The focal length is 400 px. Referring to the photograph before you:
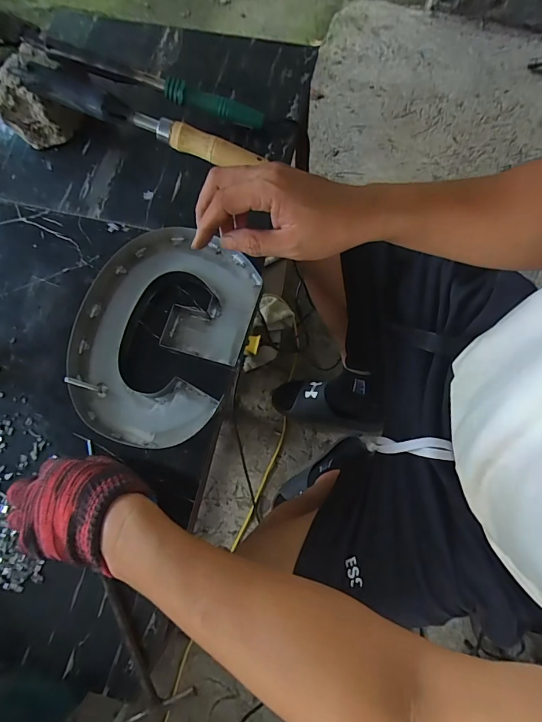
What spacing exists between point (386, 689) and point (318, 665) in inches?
1.64

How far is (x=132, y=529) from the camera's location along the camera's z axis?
1.020ft

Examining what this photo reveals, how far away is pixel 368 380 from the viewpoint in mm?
858

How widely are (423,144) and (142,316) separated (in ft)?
3.805

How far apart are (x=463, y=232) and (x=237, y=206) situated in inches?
8.33

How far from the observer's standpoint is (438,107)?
1267 millimetres

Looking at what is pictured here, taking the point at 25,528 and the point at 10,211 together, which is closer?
the point at 25,528

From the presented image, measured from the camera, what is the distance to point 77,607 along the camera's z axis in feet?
1.337

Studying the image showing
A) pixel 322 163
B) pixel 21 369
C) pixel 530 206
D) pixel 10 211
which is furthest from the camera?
pixel 322 163

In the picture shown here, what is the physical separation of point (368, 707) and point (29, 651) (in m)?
0.355

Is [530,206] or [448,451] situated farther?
[448,451]

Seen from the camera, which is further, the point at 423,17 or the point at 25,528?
the point at 423,17

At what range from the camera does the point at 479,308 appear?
0.493 meters

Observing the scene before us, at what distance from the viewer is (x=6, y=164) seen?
537 millimetres

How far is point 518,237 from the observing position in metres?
0.372

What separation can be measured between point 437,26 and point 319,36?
1.433ft

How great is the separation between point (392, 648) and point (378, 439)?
285 millimetres

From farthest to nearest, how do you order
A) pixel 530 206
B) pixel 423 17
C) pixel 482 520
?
1. pixel 423 17
2. pixel 482 520
3. pixel 530 206

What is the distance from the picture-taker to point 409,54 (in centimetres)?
134.5

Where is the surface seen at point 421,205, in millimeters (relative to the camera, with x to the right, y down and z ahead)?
(129, -133, 341)

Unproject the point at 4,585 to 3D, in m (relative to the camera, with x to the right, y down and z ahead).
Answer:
(-0.275, 0.232, 0.410)

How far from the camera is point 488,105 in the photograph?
127.4 centimetres

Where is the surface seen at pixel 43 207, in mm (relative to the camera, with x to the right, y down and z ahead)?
(-296, -200, 516)
